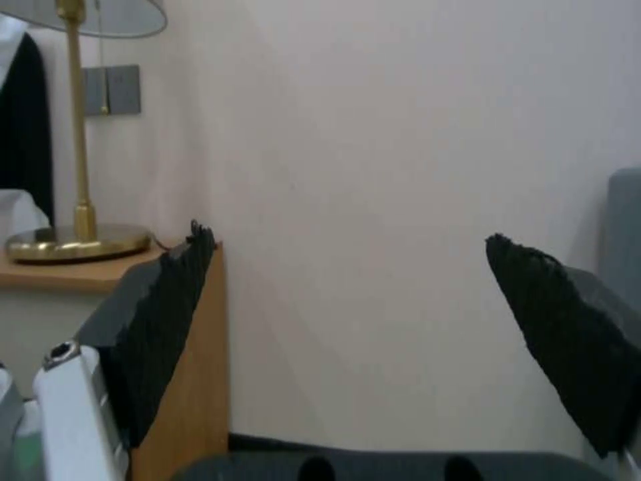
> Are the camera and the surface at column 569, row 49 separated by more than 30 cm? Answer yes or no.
yes
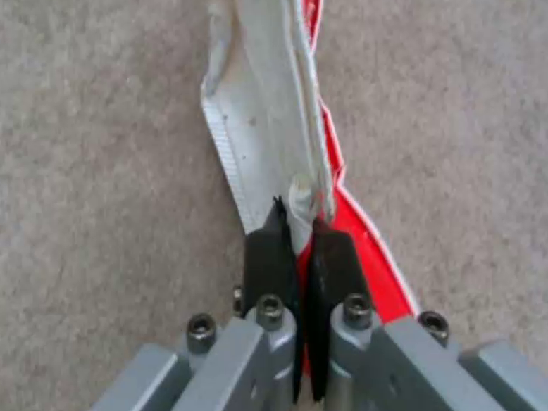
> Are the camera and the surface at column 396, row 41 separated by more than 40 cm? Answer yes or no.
no
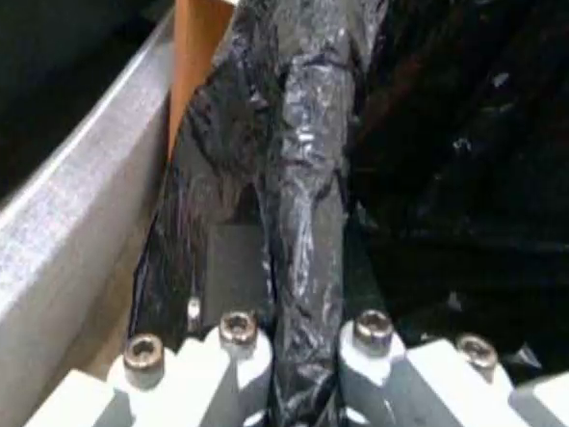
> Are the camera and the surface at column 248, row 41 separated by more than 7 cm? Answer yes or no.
yes
